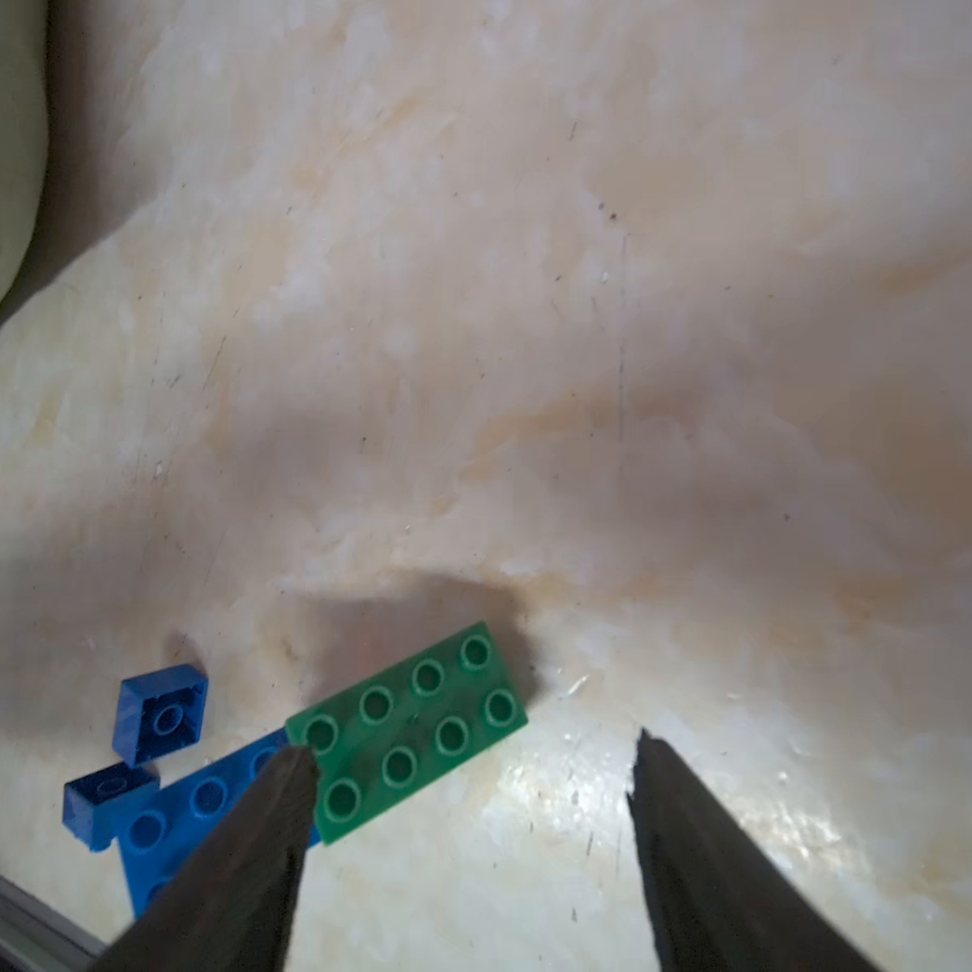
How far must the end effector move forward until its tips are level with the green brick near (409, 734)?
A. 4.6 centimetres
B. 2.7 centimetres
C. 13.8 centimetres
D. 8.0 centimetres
A
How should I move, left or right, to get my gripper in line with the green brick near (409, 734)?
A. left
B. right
A
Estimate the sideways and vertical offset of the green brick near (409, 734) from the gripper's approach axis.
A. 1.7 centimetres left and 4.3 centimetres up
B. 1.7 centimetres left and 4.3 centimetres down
B
